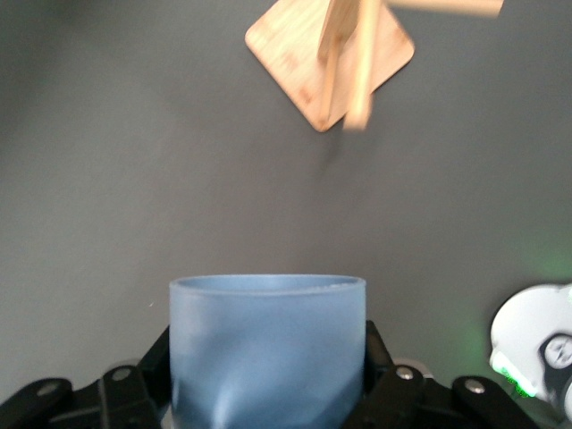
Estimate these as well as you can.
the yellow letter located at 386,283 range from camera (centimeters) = no yellow letter visible
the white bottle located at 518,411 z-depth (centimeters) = not found
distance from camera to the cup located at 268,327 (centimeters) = 11.1
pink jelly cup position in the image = not found
